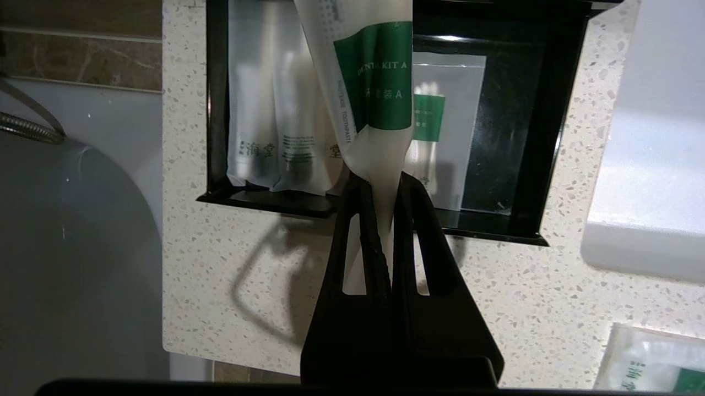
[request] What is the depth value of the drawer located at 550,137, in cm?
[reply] Roughly 20.2cm.
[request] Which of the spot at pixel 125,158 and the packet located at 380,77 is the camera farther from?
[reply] The spot at pixel 125,158.
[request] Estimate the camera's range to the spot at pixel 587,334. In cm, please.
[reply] Roughly 26.0cm.
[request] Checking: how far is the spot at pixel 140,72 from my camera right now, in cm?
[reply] Roughly 52.7cm.
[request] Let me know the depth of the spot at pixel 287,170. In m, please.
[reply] Roughly 0.238m.
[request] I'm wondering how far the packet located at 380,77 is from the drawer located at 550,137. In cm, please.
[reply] Roughly 14.0cm.
